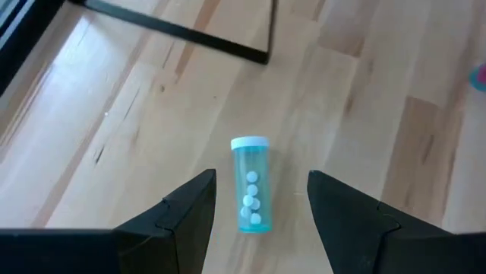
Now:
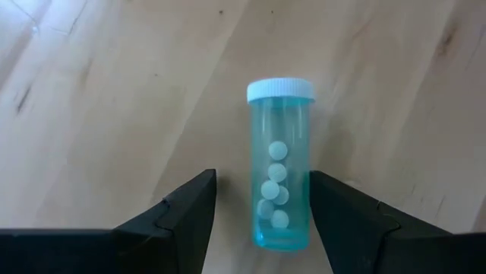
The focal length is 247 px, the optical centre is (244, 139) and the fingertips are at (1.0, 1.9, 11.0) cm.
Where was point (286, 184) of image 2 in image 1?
[257, 197]
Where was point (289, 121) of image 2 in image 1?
[255, 160]
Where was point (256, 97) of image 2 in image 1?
[236, 147]
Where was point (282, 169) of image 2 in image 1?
[254, 188]
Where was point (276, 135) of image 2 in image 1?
[250, 168]
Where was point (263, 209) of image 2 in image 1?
[244, 212]
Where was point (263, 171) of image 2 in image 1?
[243, 190]
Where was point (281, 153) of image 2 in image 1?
[254, 178]
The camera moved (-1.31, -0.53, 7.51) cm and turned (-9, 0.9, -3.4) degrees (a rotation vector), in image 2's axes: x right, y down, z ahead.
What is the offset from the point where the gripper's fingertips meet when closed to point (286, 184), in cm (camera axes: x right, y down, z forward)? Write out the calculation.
Match in image 1: (257, 197)
Lens distortion: small
Corrected for the turn = (257, 197) rotated by (9, -0.9, 3.4) degrees = (251, 158)
Disparity in x = 251 − 286 = -35 px
Pixels from centre = 251 − 244 = 7 px
Depth = (focal length × move right − pixels from centre × move ahead) / disparity = (247 × (-1.31) − 7 × 7.51) / (-35) = (-323.57 − 52.57) / (-35) = -376.14 / (-35) = 10.7 cm
Right of the camera = (x − centre x) × depth / focal length = (286 − 244) × 10.7 / 247 = 1.8 cm
Down from the camera = (y − centre y) × depth / focal length = (184 − 139) × 10.7 / 247 = 1.9 cm
From the fingertips = (right, down, depth) − fingertips = (1.8, 1.9, 10.7) − (1.0, 1.9, 11.0) = (0.8, 0.0, -0.3) cm
Between the fingers? yes
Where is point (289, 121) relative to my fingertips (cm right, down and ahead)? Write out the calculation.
Match in image 1: (255, 160)
Lens distortion: small
Corrected for the turn = (255, 160) rotated by (9, -0.9, 3.4) degrees = (251, 122)
Disparity in x = 251 − 289 = -38 px
Pixels from centre = 251 − 244 = 7 px
Depth = (focal length × move right − pixels from centre × move ahead) / disparity = (247 × (-1.31) − 7 × 7.51) / (-38) = (-323.57 − 52.57) / (-38) = -376.14 / (-38) = 9.9 cm
Right of the camera = (x − centre x) × depth / focal length = (289 − 244) × 9.9 / 247 = 1.8 cm
Down from the camera = (y − centre y) × depth / focal length = (121 − 139) × 9.9 / 247 = -0.7 cm
From the fingertips = (right, down, depth) − fingertips = (1.8, -0.7, 9.9) − (1.0, 1.9, 11.0) = (0.8, -2.6, -1.1) cm
Between the fingers? no
